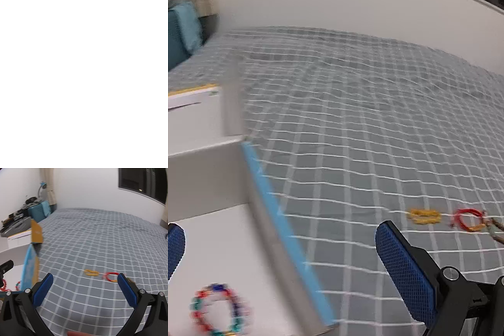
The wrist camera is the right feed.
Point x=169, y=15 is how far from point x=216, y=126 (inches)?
Looks like 27.9 inches.

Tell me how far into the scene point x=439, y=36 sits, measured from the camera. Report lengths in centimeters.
Estimated at 100.8 centimeters.

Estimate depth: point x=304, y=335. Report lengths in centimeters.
22.1 centimeters or so.

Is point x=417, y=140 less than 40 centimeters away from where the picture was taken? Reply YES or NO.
NO

